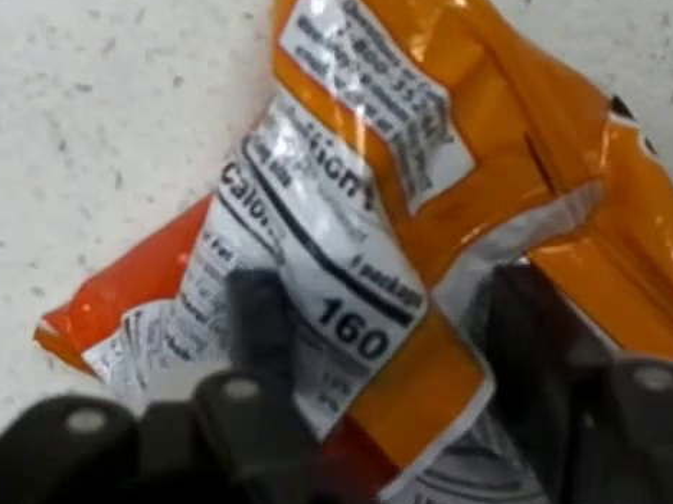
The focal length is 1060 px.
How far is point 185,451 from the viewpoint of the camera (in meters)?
0.122

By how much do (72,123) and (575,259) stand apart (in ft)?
0.306

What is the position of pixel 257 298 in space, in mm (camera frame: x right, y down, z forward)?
(-12, 7, 153)

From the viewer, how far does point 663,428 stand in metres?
0.123

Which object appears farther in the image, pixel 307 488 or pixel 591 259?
pixel 591 259

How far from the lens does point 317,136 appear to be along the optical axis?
6.42 inches

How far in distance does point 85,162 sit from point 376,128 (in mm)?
65

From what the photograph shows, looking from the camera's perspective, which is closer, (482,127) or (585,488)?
(585,488)

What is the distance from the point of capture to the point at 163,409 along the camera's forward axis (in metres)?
0.131

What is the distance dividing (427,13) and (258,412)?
7.4 centimetres

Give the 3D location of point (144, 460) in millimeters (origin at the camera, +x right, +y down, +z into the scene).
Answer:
(-22, 24, 121)

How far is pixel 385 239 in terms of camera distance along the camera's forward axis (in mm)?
161

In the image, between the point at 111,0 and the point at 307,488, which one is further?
the point at 111,0

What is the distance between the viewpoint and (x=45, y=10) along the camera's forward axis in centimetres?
18.8

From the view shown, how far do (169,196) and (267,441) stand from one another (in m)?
0.095

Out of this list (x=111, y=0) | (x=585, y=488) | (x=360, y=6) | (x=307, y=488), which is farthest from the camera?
(x=111, y=0)

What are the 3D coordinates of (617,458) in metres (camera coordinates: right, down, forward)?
(0.031, 0.023, 0.126)

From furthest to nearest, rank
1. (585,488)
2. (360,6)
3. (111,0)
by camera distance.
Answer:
(111,0), (360,6), (585,488)

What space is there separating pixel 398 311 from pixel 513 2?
0.215 feet

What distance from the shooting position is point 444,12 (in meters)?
0.166

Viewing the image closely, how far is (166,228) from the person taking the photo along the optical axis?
18.4 cm

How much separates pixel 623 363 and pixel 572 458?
0.015 meters

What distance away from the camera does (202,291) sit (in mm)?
173
